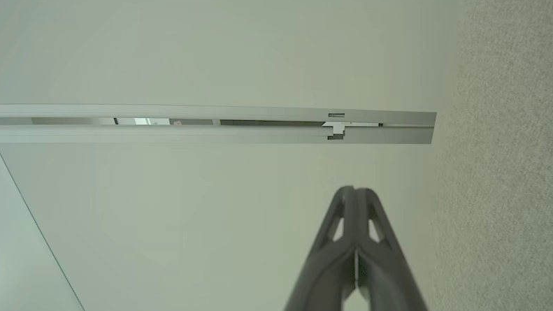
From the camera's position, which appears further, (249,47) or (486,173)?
(249,47)

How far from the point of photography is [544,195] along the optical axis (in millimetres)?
169

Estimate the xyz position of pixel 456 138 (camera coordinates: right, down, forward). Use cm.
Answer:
(16.8, -1.6, 29.9)

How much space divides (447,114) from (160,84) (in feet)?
1.90

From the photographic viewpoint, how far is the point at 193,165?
78.8cm

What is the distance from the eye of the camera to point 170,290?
38.08 inches

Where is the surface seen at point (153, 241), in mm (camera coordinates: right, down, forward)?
(-292, 210, 894)

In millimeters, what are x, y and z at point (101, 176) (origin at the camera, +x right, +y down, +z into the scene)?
(-376, 47, 828)

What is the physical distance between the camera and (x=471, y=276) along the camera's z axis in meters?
0.26

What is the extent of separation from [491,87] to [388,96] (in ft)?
1.47

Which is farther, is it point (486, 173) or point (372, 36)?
point (372, 36)

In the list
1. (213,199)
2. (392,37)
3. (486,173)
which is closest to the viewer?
(486,173)

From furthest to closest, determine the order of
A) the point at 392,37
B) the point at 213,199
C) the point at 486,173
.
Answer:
the point at 213,199
the point at 392,37
the point at 486,173

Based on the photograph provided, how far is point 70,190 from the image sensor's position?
856mm

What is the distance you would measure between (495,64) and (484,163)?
76mm

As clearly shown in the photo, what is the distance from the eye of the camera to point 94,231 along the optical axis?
2.976ft

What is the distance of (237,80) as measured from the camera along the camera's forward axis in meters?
0.71

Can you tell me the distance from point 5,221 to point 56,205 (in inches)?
6.33

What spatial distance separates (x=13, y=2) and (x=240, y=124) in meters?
0.45

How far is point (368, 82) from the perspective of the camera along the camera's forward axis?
2.212 feet

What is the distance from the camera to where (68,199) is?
2.849ft

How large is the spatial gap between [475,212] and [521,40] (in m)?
0.14
